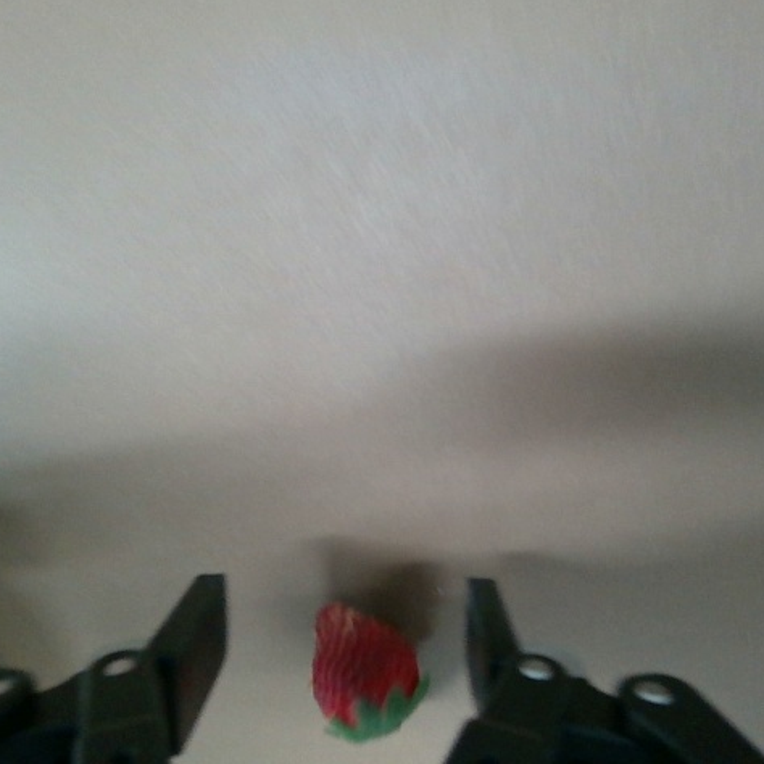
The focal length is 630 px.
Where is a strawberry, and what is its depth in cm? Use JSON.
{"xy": [366, 687], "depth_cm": 16.3}
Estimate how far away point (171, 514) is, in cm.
19.9
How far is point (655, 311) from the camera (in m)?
0.153
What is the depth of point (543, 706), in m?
0.103
